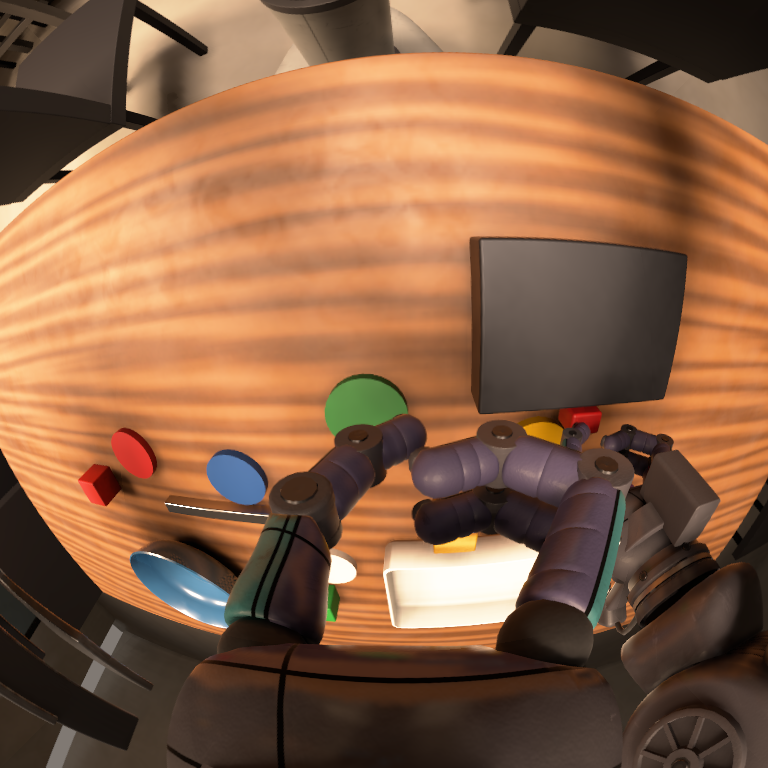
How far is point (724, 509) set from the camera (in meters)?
0.27

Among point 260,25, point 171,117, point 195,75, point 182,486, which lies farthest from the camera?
point 195,75

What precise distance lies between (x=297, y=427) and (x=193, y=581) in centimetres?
32.4

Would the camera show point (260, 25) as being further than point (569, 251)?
Yes

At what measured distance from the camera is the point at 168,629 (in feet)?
8.09

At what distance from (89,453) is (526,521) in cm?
43.5

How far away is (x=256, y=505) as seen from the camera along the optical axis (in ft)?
0.92

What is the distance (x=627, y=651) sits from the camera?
0.07 m

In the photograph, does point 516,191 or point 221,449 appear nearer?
point 516,191

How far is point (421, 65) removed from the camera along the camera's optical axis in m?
0.13

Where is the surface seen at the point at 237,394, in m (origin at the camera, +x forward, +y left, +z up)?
(0.234, 0.107, -0.008)

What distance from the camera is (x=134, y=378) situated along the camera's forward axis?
23.6 cm

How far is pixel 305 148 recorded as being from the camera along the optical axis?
16.1 centimetres

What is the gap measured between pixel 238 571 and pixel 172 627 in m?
3.65

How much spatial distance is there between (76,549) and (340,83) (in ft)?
2.69

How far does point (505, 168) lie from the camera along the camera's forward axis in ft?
0.52

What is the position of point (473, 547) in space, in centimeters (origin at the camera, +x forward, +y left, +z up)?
(24.1, -7.0, -12.8)

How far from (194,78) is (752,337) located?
53.90 inches

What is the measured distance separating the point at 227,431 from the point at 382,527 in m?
0.15

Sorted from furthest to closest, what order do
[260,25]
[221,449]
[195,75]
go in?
[195,75] > [260,25] > [221,449]

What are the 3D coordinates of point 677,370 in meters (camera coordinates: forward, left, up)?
(0.201, -0.233, 0.011)

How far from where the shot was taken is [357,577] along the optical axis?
12.73 inches

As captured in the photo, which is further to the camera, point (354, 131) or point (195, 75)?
point (195, 75)
